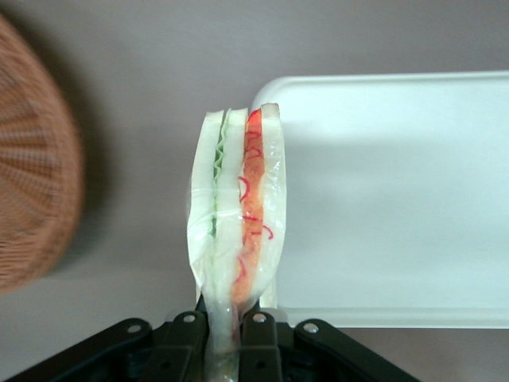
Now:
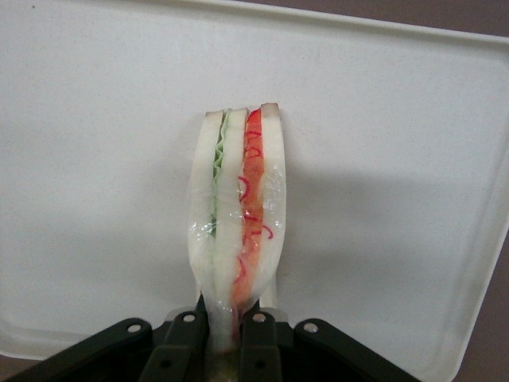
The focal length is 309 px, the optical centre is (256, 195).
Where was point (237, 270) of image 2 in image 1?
moved
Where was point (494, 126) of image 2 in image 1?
out of view
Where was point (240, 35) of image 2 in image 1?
[459, 91]
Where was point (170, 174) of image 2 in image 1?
[402, 191]
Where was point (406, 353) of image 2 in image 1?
out of view
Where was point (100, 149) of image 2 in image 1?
[354, 180]
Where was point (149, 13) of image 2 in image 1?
[394, 86]
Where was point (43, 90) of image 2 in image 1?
[317, 146]
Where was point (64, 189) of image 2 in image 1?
[326, 210]
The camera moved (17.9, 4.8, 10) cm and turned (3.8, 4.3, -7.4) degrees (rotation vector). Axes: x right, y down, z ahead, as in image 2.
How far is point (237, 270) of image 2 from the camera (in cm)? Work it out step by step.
In image 1: it moved, so can't triangulate
Depth ≈ 13.8 cm
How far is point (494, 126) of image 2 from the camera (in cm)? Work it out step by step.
In image 1: out of view, so can't triangulate
Depth ≈ 20.3 cm
